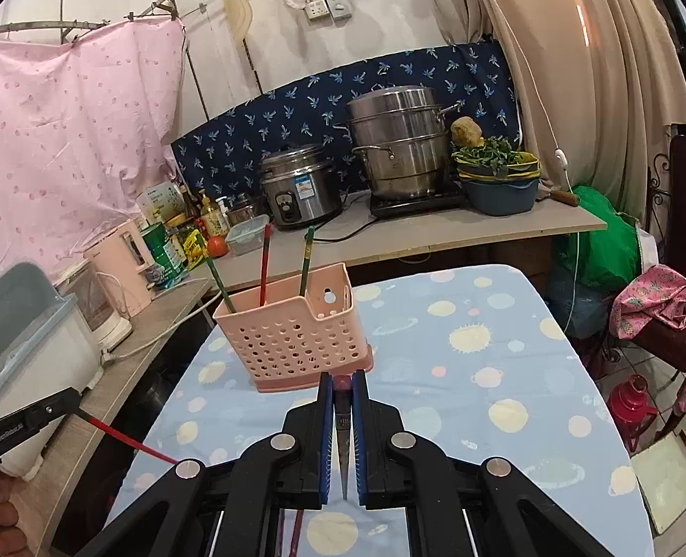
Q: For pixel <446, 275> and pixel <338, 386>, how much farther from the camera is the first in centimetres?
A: 47.3 cm
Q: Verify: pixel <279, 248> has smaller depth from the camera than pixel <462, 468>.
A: No
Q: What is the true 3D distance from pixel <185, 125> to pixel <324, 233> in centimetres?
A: 98.0 cm
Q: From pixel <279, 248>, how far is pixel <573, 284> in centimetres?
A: 92.8 cm
